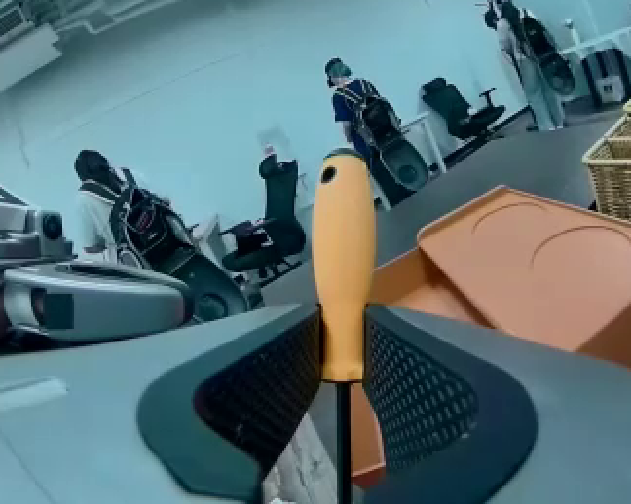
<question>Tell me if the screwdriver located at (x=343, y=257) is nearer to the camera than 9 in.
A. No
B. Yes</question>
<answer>B</answer>
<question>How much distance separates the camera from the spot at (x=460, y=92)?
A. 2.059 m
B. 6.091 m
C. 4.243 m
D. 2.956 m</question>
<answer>D</answer>
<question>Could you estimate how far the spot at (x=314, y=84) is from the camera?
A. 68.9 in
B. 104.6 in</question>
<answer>B</answer>
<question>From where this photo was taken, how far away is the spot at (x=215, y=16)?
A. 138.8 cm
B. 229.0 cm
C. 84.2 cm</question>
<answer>B</answer>
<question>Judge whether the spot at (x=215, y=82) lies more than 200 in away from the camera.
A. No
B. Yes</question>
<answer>A</answer>
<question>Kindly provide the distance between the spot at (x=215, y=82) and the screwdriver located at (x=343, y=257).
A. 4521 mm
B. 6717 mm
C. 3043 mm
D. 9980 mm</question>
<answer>C</answer>
